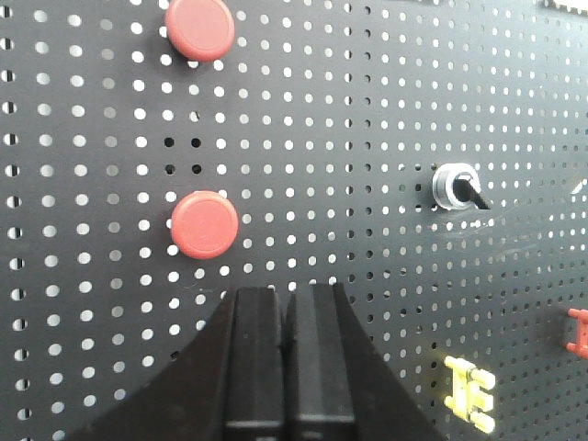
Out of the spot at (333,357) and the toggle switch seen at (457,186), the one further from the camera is the toggle switch seen at (457,186).
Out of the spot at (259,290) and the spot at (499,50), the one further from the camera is the spot at (499,50).
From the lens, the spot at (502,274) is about 41 cm away.
